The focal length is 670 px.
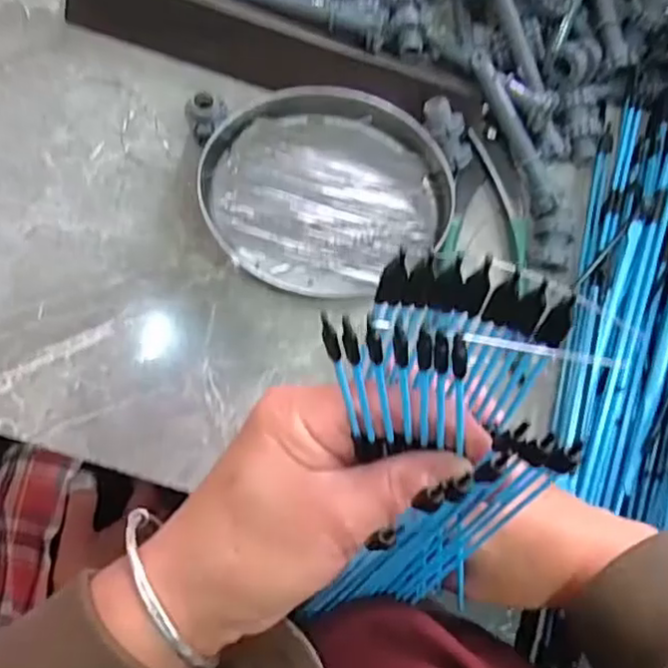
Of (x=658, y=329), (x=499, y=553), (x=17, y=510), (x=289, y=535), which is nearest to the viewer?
(x=289, y=535)

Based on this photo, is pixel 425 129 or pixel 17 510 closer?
pixel 425 129

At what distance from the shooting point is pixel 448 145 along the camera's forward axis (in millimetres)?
369

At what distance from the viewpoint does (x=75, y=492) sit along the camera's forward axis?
549mm

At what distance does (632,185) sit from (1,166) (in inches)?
14.23

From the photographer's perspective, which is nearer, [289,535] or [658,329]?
[289,535]

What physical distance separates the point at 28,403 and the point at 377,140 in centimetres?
24.5

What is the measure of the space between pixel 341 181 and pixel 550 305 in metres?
0.216

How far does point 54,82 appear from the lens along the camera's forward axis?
382mm

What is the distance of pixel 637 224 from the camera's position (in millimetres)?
367

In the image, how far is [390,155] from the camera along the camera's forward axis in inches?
15.40

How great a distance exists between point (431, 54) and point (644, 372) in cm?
21.9

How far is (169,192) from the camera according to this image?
38.1 cm

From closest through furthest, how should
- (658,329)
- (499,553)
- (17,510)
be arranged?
(499,553)
(658,329)
(17,510)

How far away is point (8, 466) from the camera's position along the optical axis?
1.793ft

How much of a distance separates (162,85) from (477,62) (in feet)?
0.591

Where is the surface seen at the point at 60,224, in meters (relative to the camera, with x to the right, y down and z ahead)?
(-0.153, -0.061, 0.374)

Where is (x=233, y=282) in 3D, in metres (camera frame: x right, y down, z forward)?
(-0.056, -0.029, 0.375)

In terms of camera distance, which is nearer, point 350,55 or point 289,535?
point 289,535

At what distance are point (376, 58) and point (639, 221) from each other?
0.566 feet

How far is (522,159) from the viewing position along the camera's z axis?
38.1 cm

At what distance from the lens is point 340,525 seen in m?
0.210

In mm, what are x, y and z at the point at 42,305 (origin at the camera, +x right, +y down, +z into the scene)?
(-160, -16, 366)
